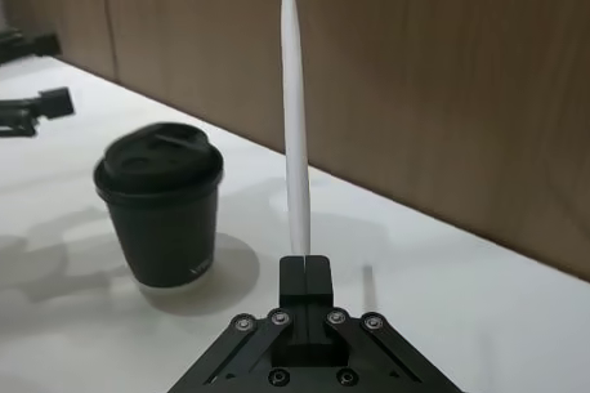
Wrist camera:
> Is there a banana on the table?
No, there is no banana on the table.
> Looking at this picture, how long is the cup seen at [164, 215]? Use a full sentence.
The overall length of the cup seen at [164, 215] works out to 114 millimeters.
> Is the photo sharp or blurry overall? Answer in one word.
Blurry
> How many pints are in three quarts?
Six pints
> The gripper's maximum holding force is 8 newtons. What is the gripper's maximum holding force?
8 newtons
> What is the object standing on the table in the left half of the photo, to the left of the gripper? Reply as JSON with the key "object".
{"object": "cup with a lid"}
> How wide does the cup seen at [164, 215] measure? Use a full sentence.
Edge to edge, the cup seen at [164, 215] spans 78 millimeters.
